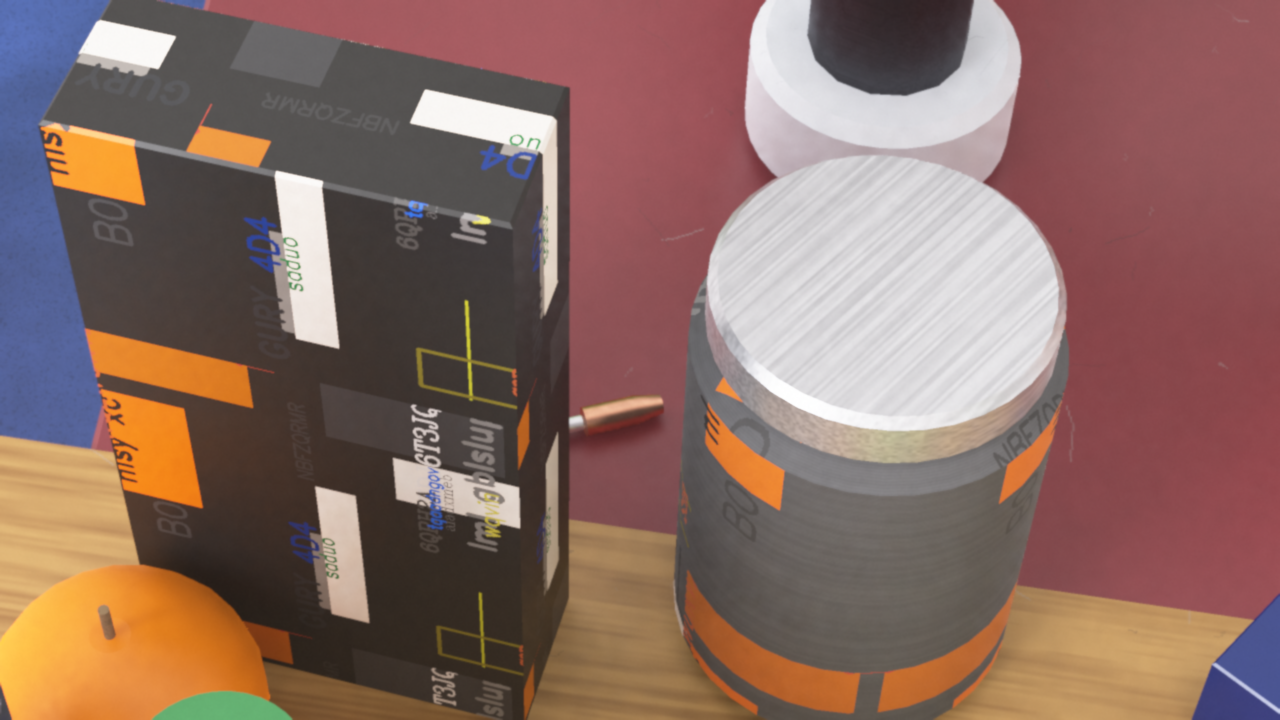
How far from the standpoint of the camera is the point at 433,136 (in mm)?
486

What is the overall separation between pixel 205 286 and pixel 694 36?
28.0 cm

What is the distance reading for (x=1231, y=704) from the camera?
600 mm

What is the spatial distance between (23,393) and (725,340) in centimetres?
114.1

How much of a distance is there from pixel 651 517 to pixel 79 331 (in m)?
1.043

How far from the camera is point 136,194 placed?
0.495 meters

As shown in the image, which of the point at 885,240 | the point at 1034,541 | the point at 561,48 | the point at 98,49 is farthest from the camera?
the point at 561,48

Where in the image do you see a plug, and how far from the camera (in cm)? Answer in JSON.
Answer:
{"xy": [616, 414], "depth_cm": 66.4}

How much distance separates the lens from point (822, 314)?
1.751 ft

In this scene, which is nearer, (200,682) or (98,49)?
(98,49)

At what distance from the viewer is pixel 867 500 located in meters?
0.532

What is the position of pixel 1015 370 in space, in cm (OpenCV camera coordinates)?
(7.6, 0.2, 52.6)

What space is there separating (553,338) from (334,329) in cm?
5.0

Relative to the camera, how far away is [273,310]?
51.2 centimetres

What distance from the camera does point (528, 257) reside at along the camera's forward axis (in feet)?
1.618

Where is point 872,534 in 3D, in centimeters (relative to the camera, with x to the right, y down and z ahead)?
(4.9, 3.7, 54.1)

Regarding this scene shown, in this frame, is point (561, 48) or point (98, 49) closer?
point (98, 49)

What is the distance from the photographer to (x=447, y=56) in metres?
0.752
